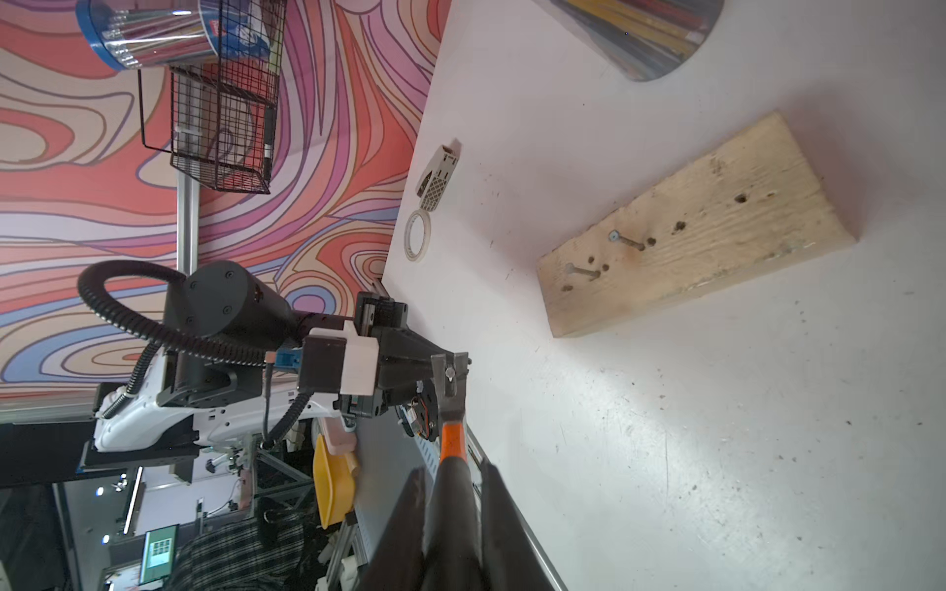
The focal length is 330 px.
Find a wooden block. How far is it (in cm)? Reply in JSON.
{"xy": [737, 218], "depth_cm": 21.4}
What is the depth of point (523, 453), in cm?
40.4
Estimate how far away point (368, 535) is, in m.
0.752
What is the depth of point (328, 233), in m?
0.710
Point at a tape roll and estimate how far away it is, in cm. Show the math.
Location: (422, 214)
Edges: (417, 210), (417, 260)
Size in the image = 260 - 210 = 50 px
Actual size ≈ 9.2 cm
Distance from the camera = focal length · actual size / size in the image = 330 · 9.2 / 50 = 60.7 cm
